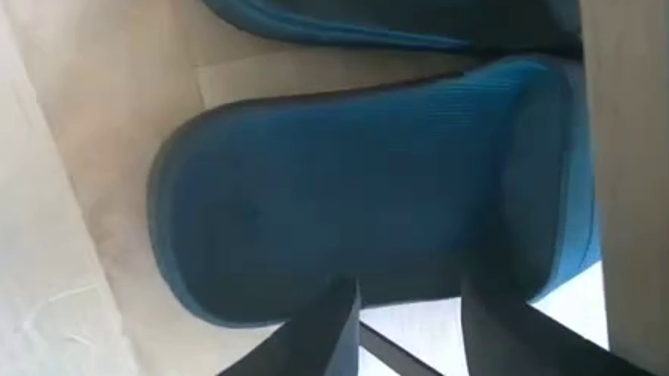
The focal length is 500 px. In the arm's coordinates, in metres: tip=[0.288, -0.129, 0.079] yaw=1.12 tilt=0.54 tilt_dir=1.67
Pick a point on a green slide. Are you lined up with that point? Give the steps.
Green slide: pixel (364, 216)
Spot straight below the gripper: (304, 267)
Error right in the picture ≈ 0.022 m
Error up in the picture ≈ 0.017 m
Picture right, in the arm's axes = (cos(yaw), sin(yaw)) = (cos(1.12), sin(1.12)) = (0.436, 0.900)
Picture up, in the arm's axes = (-sin(yaw), cos(yaw)) = (-0.900, 0.436)
Move = error right × picture right + error up × picture up = 0.022 × (0.436, 0.900) + 0.017 × (-0.900, 0.436) = (-0.006, 0.027) m
Goal = tip + move = (0.288, -0.129) + (-0.006, 0.027) = (0.282, -0.102) m
Distance to move = √((-0.006)² + 0.027²) = 0.028 m
Lined up (within 0.02 m)? 0.028 ≥ 0.02, so no
